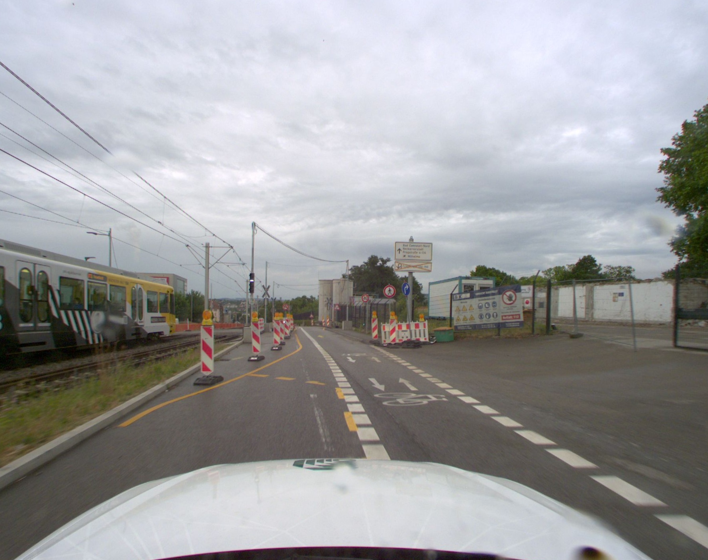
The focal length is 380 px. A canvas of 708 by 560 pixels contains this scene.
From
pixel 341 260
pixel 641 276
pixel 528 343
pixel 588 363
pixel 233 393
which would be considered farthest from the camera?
pixel 341 260

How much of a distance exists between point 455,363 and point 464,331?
714 cm

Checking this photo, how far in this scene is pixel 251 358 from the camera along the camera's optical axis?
1256cm

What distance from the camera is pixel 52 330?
12.0m

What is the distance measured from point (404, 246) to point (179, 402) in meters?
14.7

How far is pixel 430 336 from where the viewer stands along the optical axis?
62.5ft

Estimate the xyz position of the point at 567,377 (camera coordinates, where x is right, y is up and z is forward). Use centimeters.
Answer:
(450, -208, 850)

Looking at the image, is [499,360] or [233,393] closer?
[233,393]

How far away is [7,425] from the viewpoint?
392 centimetres

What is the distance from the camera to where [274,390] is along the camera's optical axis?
7466 mm

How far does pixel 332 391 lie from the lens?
286 inches

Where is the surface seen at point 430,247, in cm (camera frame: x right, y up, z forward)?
(371, 152, 1962)

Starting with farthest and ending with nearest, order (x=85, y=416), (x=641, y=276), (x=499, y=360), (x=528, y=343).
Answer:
(x=641, y=276), (x=528, y=343), (x=499, y=360), (x=85, y=416)

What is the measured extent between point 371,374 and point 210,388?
3.86 metres

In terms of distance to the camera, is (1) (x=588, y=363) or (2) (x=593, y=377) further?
(1) (x=588, y=363)

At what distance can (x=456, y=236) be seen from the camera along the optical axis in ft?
62.6

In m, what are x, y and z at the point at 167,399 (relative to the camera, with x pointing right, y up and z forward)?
(-3.38, -2.13, 6.53)

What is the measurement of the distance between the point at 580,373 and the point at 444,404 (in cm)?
424

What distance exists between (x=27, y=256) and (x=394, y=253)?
14624 millimetres

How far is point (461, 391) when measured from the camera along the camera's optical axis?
289 inches

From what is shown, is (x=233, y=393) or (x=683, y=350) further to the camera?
(x=683, y=350)

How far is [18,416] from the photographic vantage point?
4.22 meters

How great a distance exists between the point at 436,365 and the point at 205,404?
22.1 ft
